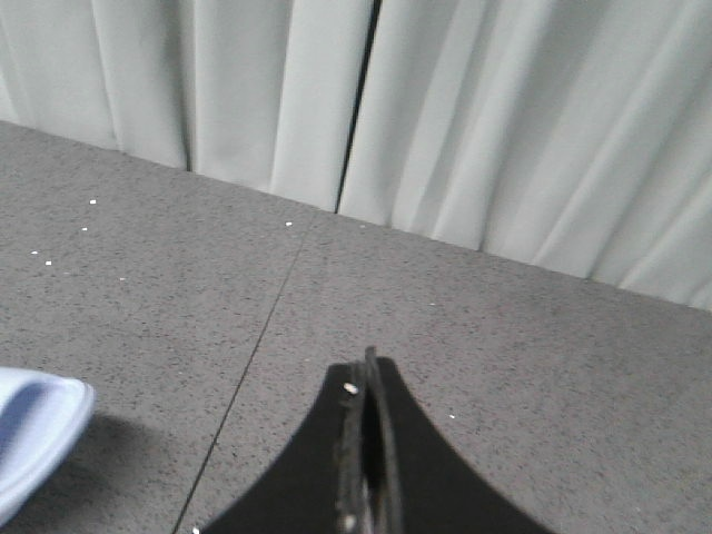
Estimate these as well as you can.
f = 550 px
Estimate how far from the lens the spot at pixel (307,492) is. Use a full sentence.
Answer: The spot at pixel (307,492) appears at a camera distance of 2.7 in.
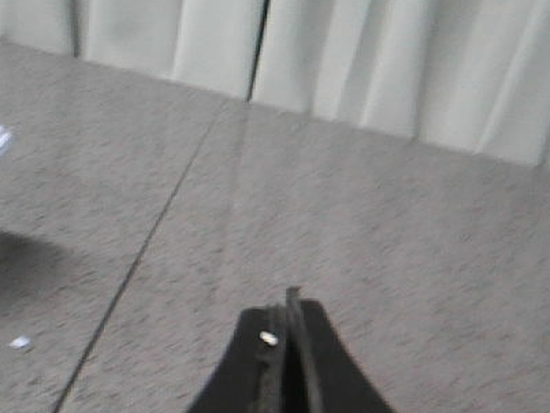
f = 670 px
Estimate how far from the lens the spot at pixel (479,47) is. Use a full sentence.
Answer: The spot at pixel (479,47) appears at a camera distance of 27.8 in.
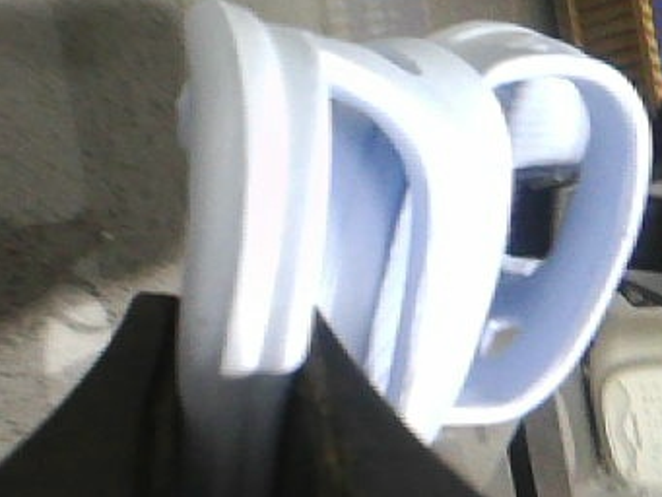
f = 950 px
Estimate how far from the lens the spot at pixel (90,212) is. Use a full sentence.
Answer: The spot at pixel (90,212) appears at a camera distance of 13.2 in.
